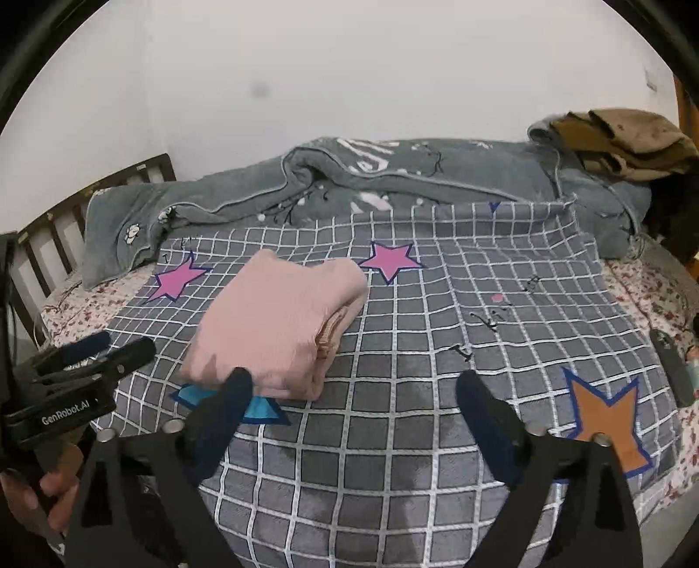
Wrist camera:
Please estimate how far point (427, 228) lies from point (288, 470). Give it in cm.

about 48.5 centimeters

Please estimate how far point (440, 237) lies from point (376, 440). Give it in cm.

about 42.7 centimeters

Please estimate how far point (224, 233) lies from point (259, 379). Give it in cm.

about 46.8 centimeters

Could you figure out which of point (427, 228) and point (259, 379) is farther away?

point (427, 228)

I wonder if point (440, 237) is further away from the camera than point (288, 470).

yes

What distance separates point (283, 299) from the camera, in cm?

about 33.3 centimeters

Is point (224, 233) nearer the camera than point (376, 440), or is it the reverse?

point (376, 440)

